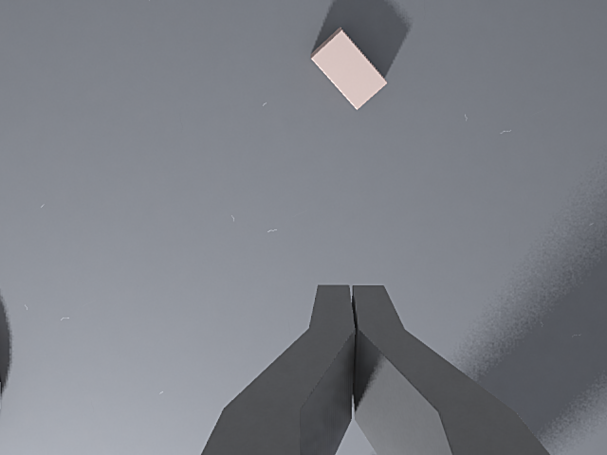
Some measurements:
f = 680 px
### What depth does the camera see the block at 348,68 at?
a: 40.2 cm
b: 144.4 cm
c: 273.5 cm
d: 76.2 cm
a: 40.2 cm

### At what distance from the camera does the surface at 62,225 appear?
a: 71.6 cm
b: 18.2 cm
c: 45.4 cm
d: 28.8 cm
c: 45.4 cm

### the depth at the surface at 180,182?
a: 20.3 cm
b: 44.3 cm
b: 44.3 cm

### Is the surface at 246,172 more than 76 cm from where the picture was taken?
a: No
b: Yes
a: No

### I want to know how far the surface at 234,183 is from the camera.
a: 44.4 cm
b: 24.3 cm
a: 44.4 cm

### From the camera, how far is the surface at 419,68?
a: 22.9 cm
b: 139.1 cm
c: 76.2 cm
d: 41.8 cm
d: 41.8 cm

